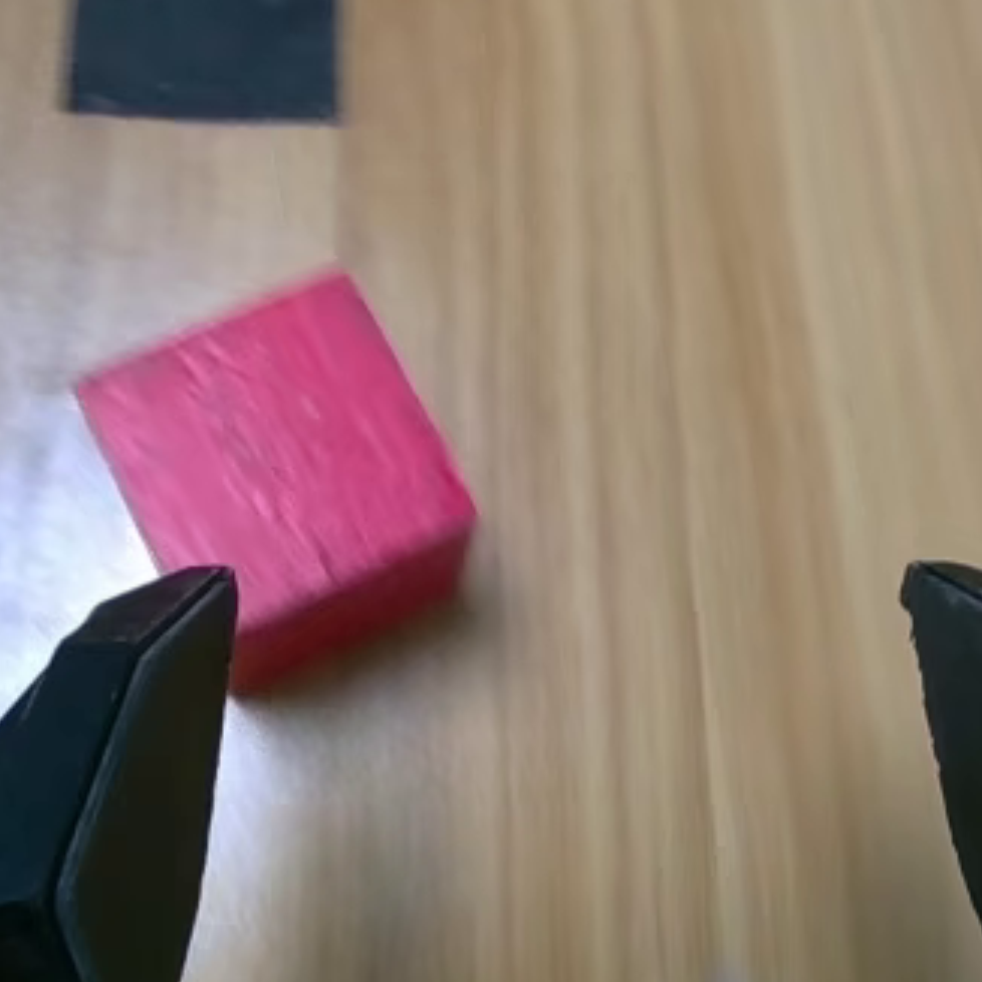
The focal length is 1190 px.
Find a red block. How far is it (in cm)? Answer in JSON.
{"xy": [272, 450], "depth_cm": 14.6}
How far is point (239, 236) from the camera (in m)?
0.197
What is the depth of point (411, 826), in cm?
17.0
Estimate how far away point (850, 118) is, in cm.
21.4
